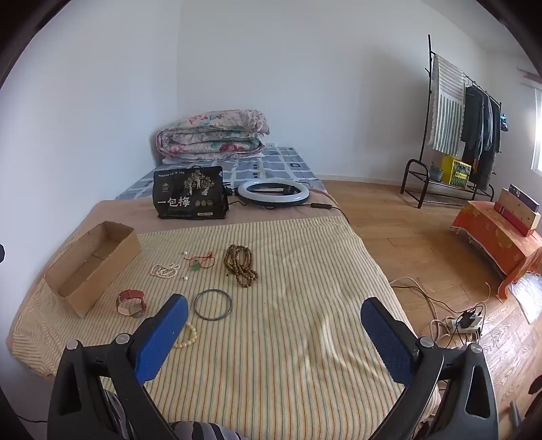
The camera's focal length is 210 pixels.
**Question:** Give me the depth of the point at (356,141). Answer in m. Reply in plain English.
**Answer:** 1.69 m or so.

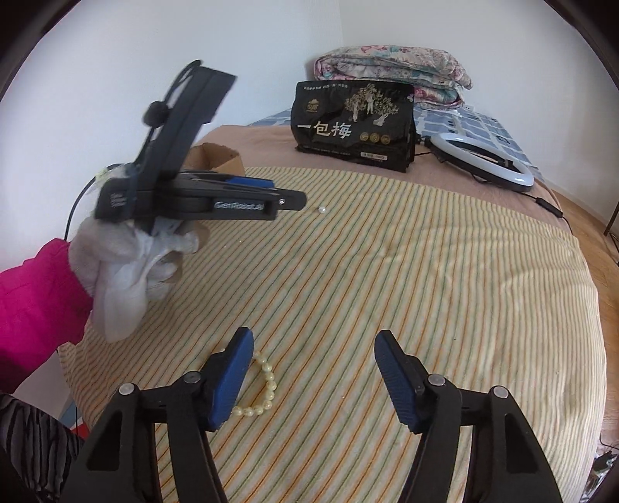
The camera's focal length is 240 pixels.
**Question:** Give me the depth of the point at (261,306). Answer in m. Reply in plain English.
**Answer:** 0.21 m or so.

